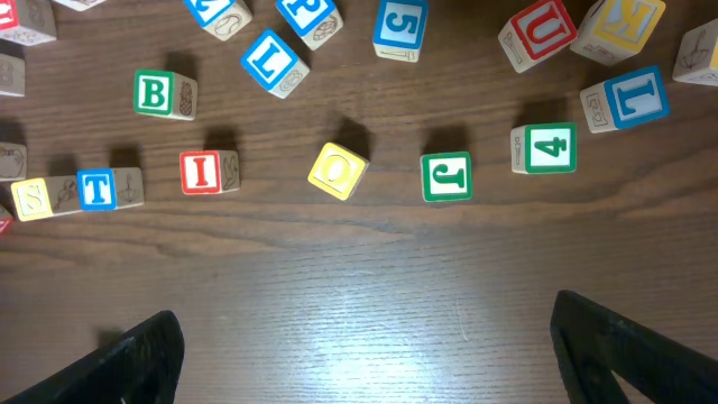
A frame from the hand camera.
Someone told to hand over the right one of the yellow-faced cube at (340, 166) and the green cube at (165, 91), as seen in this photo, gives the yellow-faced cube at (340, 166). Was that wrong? no
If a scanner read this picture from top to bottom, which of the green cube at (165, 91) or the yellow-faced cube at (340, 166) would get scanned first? the green cube
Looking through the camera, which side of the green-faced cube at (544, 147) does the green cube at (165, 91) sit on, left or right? left
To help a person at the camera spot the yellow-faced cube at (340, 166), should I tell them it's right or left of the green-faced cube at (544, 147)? left
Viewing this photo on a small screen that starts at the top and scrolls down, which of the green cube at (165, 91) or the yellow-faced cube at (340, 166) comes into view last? the yellow-faced cube
